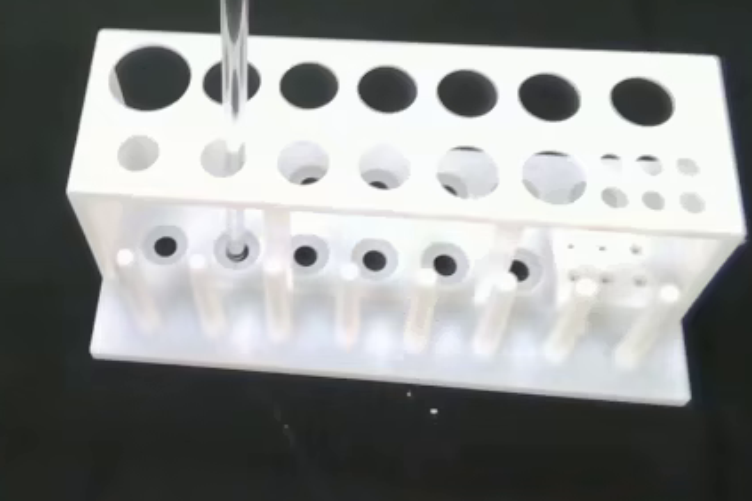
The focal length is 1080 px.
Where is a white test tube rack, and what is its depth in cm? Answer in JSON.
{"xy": [468, 262], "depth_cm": 44.4}
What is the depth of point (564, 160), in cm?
37.9
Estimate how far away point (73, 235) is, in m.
0.466
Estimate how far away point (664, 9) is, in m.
0.512
